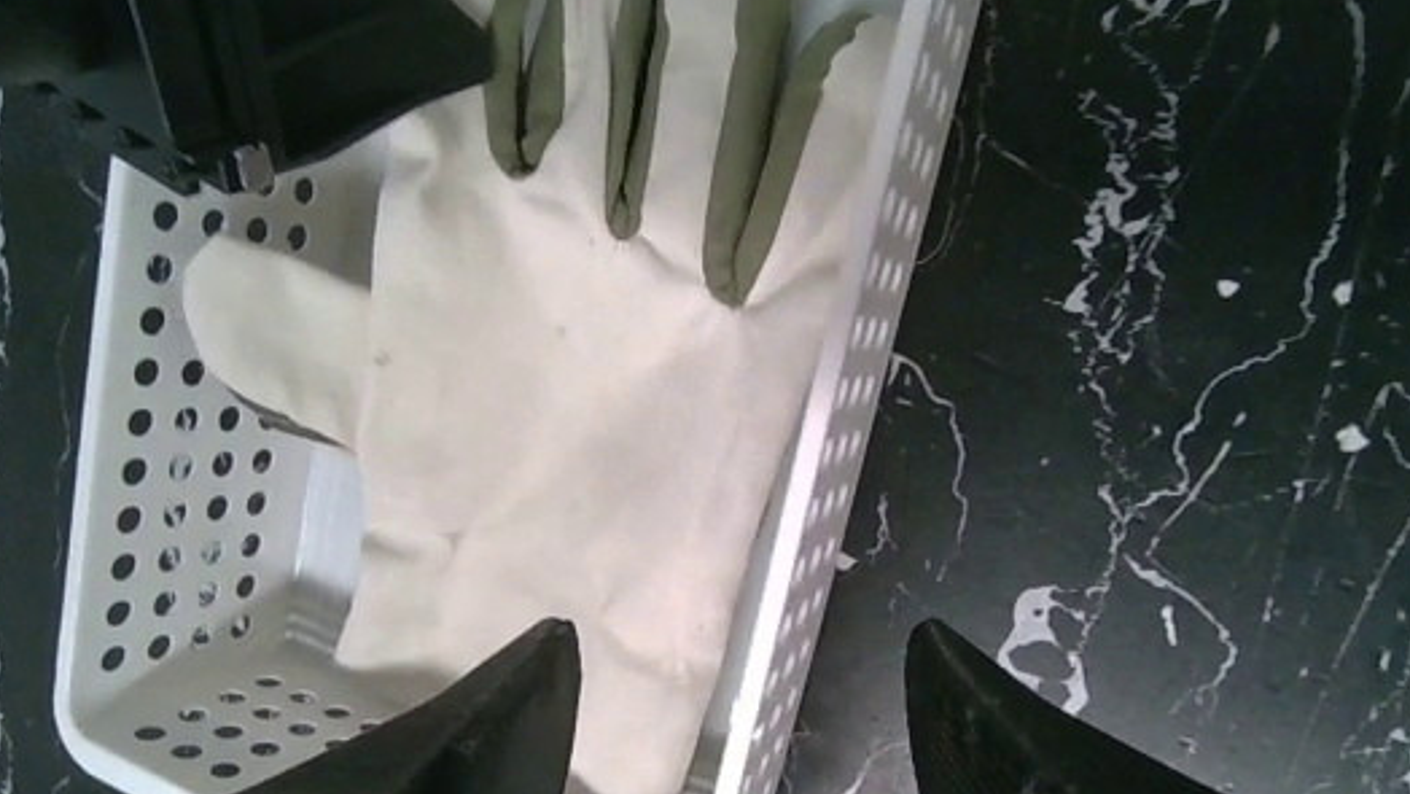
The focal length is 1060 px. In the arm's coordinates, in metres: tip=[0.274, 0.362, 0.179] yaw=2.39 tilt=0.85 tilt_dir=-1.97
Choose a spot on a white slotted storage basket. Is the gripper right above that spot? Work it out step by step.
White slotted storage basket: at (211, 574)
Going straight down, the gripper lands at: (959, 531)
Gap right in the picture ≈ -0.236 m
Gap up in the picture ≈ -0.020 m
Picture right, in the arm's axes = (cos(yaw), sin(yaw)) = (cos(2.39), sin(2.39)) = (-0.731, 0.683)
Picture up, in the arm's axes = (-sin(yaw), cos(yaw)) = (-0.683, -0.731)
Move = gap right * picture right + gap up * picture up = -0.236 * (-0.731, 0.683) + (-0.020) * (-0.683, -0.731) = (0.186, -0.147) m
Goal = tip + move = (0.274, 0.362) + (0.186, -0.147) = (0.460, 0.215) m
Length of the move = sqrt(0.186^2 + (-0.147)^2) = 0.237 m
Lined up (within 0.02 m)? 0.237 >= 0.02, so no
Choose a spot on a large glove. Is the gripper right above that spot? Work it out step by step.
Large glove: at (563, 375)
Going straight down, the gripper lands at: (959, 531)
Gap right in the picture ≈ -0.110 m
Gap up in the picture ≈ 0.044 m
Picture right, in the arm's axes = (cos(yaw), sin(yaw)) = (cos(2.39), sin(2.39)) = (-0.731, 0.683)
Picture up, in the arm's axes = (-sin(yaw), cos(yaw)) = (-0.683, -0.731)
Move = gap right * picture right + gap up * picture up = -0.110 * (-0.731, 0.683) + 0.044 * (-0.683, -0.731) = (0.050, -0.107) m
Goal = tip + move = (0.274, 0.362) + (0.050, -0.107) = (0.324, 0.255) m
Length of the move = sqrt(0.050^2 + (-0.107)^2) = 0.118 m
Lined up (within 0.02 m)? 0.118 >= 0.02, so no
